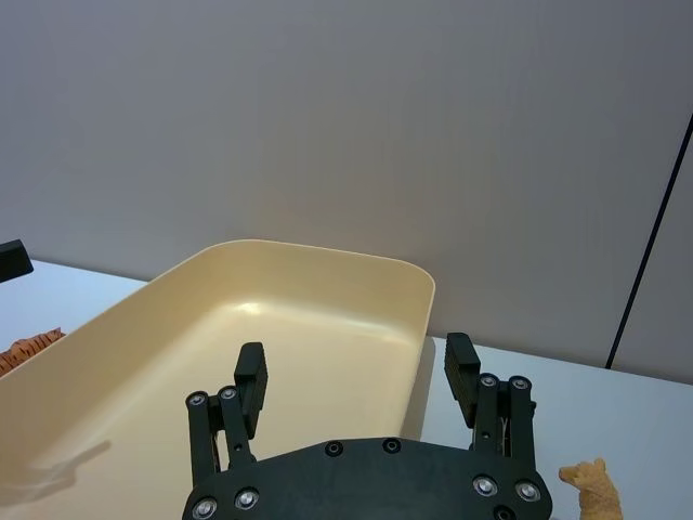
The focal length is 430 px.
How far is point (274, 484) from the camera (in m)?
0.105
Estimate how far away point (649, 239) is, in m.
0.372
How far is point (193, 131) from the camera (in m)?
0.447
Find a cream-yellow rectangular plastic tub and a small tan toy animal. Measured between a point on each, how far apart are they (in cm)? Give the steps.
Cream-yellow rectangular plastic tub: at (94, 446), depth ~ 32.0 cm
Small tan toy animal: at (600, 504), depth ~ 22.9 cm
Gap in the image plane ~ 33.0 cm
Depth gap = 32.0 - 22.9 = 9.1 cm
Straight-line distance = sqrt(gap in the image plane**2 + depth gap**2) = sqrt(33.0**2 + 9.1**2) = 34.2 cm
